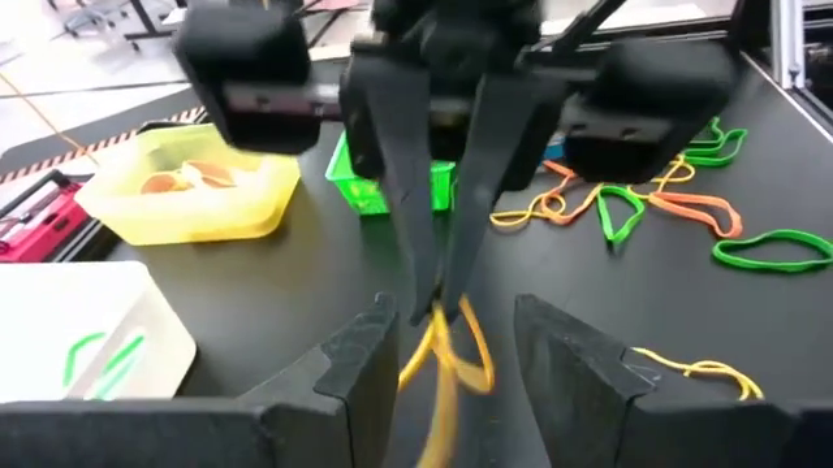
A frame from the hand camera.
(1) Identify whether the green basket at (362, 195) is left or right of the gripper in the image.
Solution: left
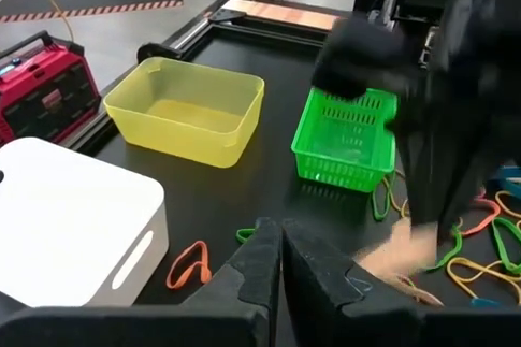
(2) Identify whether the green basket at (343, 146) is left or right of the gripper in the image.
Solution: right
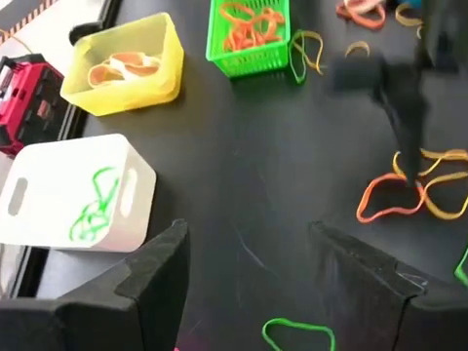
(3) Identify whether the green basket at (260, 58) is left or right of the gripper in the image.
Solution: right
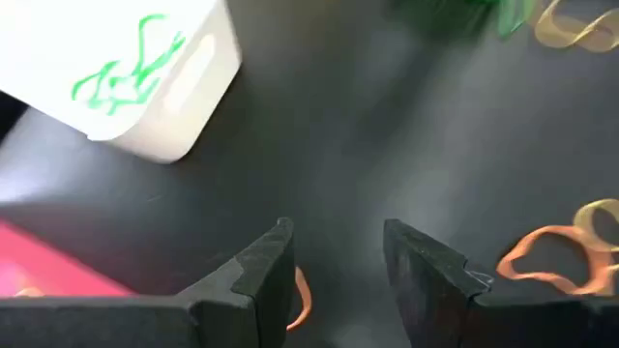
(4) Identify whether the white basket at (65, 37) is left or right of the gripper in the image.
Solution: left
